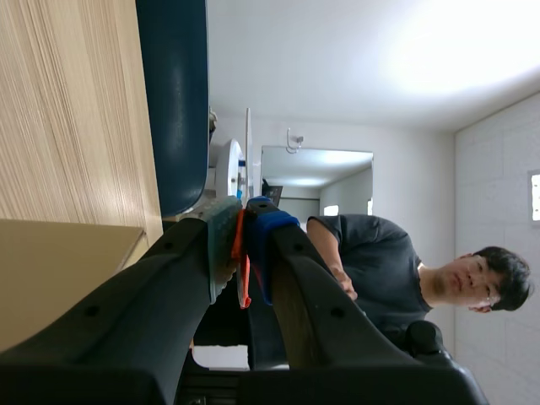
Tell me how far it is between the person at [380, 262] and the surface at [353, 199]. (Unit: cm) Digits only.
207
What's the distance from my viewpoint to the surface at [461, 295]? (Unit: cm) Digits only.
99
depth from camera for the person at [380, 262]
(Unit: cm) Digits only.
109
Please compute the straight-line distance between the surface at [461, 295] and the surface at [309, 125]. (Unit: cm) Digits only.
202
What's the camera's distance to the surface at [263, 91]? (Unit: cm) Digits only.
223
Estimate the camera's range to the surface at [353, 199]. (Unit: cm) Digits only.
312
